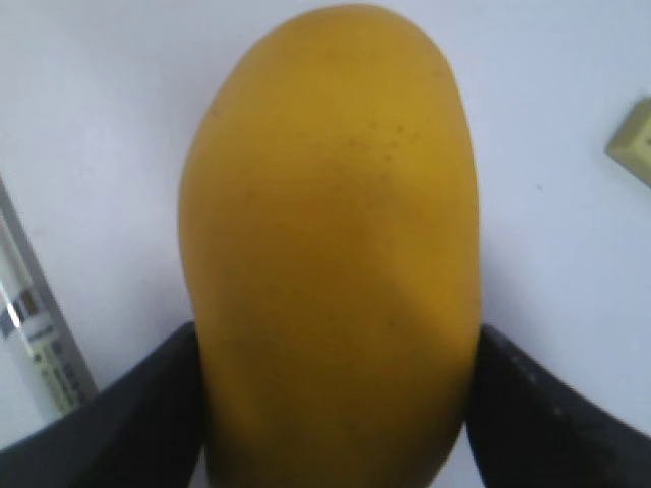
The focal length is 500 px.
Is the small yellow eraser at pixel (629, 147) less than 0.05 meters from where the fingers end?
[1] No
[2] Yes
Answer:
1
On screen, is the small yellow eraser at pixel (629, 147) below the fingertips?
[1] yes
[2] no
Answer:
2
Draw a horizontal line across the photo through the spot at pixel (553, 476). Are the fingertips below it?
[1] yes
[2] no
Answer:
2
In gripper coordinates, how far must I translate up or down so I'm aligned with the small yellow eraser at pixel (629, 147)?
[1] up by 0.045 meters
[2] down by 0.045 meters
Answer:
1
